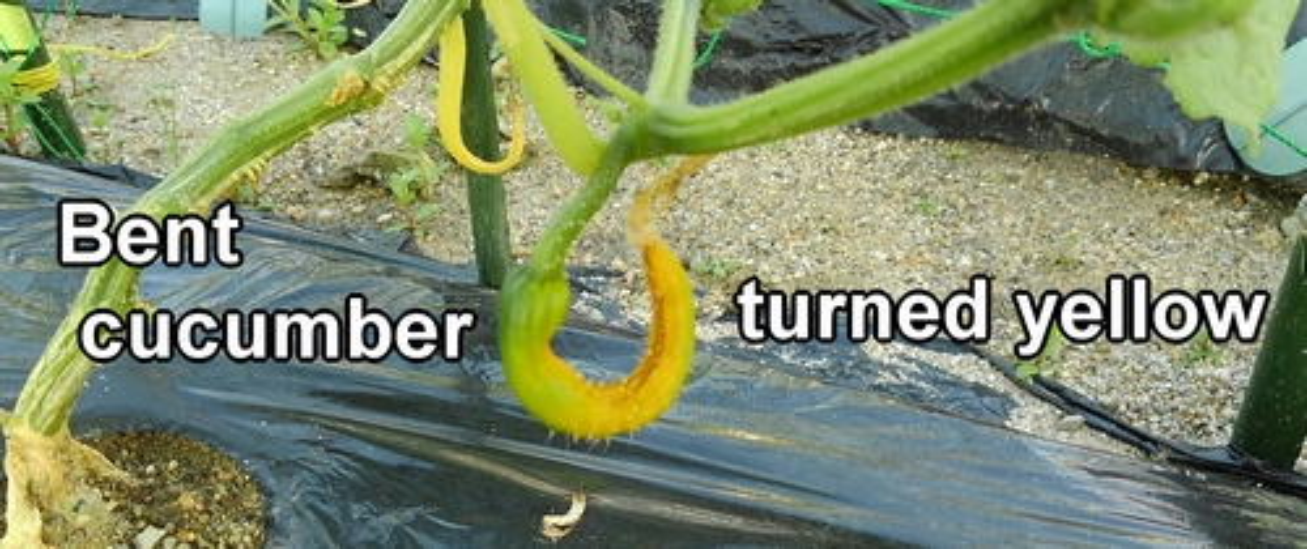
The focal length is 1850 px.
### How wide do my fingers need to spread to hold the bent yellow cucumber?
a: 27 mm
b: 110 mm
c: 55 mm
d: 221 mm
c

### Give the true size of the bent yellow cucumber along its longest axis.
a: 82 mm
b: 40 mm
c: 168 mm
a

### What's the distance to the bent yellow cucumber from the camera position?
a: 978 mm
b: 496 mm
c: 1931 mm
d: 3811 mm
b

